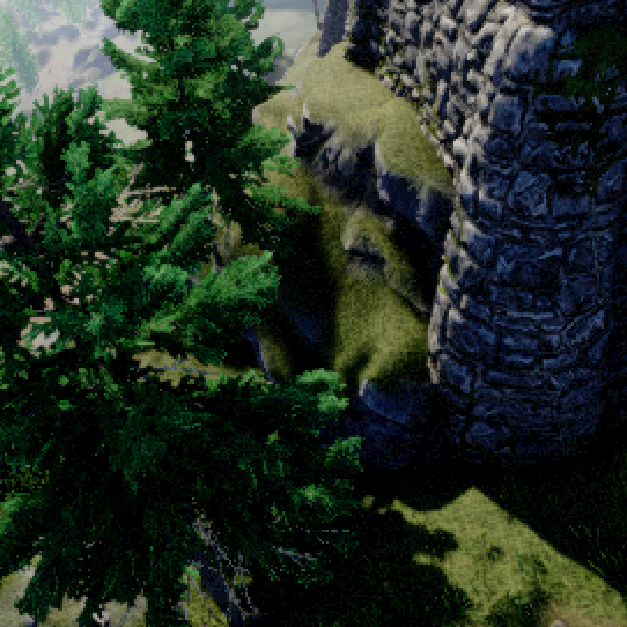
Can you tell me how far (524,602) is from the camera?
12.1 metres

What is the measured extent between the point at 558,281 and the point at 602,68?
139 inches

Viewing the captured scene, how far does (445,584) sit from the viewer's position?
12987 millimetres

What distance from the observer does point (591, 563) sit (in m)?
12.1

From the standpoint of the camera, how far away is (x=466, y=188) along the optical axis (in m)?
13.4

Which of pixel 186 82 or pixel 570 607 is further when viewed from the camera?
pixel 186 82

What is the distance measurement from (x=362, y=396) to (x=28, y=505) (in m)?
8.04

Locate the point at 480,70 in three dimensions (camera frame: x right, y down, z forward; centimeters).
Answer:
(302, -448, 1351)

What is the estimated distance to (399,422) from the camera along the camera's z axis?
15168 millimetres

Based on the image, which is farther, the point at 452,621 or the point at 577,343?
the point at 577,343

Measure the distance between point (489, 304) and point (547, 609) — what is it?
199 inches

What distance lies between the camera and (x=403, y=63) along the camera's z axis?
58.4 feet

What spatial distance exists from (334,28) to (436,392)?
39.6 m

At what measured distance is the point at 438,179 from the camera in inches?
596

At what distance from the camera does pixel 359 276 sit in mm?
17222

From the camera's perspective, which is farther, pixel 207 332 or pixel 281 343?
pixel 281 343

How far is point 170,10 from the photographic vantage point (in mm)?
15579

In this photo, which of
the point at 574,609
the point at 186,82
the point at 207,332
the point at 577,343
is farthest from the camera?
the point at 186,82

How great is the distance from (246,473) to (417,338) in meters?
7.93

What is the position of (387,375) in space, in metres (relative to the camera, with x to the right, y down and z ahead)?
(1.48, 1.22, 15.18)

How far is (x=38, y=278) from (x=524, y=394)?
351 inches

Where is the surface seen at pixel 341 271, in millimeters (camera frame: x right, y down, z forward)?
(633, -1040, 17588)

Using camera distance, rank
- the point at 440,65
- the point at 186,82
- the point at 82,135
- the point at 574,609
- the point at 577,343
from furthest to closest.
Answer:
the point at 186,82, the point at 440,65, the point at 577,343, the point at 574,609, the point at 82,135
